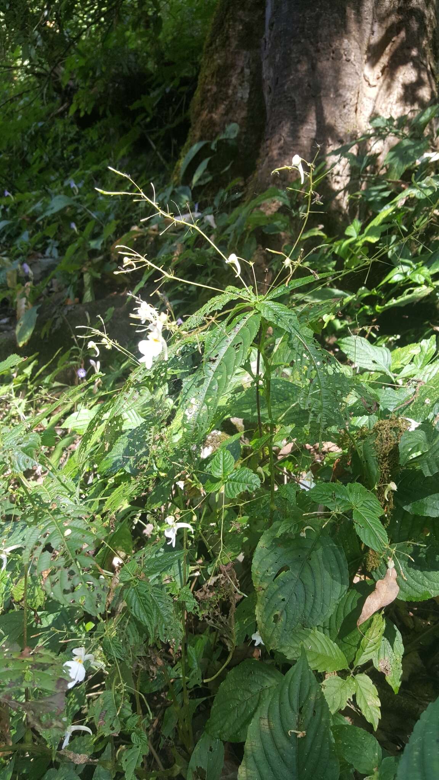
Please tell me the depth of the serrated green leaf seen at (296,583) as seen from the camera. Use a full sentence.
In this image, the depth of the serrated green leaf seen at (296,583) is roughly 65.3 centimeters.

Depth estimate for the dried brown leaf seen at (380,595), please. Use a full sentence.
The camera sees the dried brown leaf seen at (380,595) at a depth of 66.5 centimeters.

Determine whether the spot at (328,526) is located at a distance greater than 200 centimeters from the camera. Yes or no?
No

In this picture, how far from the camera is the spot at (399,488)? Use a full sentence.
Measured from the camera, the spot at (399,488) is 72.0 centimeters away.

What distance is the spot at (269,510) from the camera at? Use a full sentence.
The distance from the camera to the spot at (269,510) is 72.8 centimeters.

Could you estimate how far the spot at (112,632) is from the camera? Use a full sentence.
The spot at (112,632) is at a depth of 65.9 centimeters.

